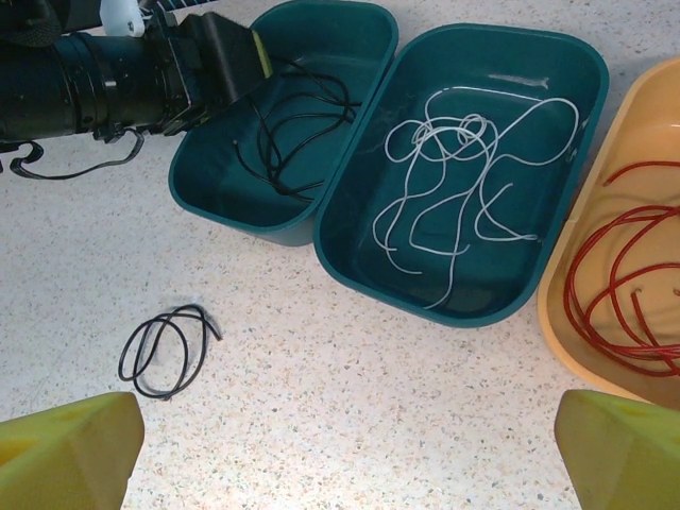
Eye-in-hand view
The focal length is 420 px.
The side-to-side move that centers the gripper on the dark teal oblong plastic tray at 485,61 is 12.3 centimetres to the right.
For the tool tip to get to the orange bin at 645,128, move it 23.8 centimetres to the right, 2.1 centimetres up and 27.1 centimetres forward.
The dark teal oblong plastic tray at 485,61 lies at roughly 36.1 centimetres from the camera.
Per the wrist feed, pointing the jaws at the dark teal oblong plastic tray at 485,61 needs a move up.
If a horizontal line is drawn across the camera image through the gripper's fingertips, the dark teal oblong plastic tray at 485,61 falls above it.
